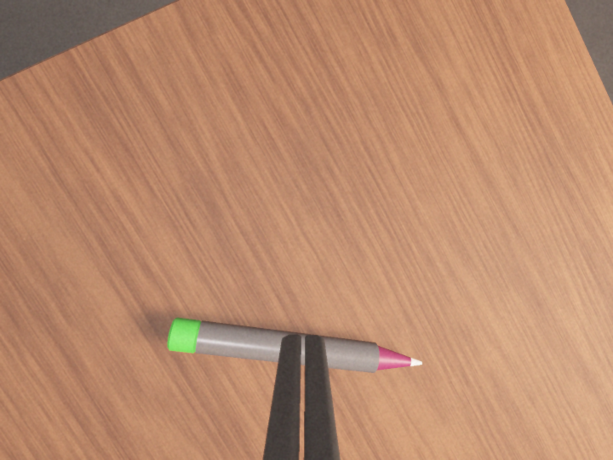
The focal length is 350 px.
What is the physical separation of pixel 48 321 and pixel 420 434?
188 mm

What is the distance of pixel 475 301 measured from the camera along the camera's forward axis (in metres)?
0.188

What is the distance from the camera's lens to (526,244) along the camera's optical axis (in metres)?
0.192

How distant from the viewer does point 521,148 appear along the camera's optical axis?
0.626 ft

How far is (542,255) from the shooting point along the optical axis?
0.194 meters

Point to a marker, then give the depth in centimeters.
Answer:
(270, 343), 15.7 centimeters

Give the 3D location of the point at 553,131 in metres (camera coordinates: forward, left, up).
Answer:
(0.194, -0.137, 0.054)

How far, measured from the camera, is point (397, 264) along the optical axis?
0.180m

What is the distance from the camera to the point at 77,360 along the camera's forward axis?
0.157m

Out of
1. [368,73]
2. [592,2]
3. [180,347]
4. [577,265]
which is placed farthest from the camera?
[592,2]

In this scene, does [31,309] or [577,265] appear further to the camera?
[577,265]

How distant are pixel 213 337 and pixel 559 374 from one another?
0.190 m

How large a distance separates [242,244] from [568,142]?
0.187 metres

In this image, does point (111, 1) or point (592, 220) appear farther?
point (111, 1)

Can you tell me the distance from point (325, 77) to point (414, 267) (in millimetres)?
106

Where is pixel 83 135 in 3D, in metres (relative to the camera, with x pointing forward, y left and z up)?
(0.156, 0.100, 0.042)

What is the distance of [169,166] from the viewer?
162 mm

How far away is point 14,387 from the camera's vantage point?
0.502 ft
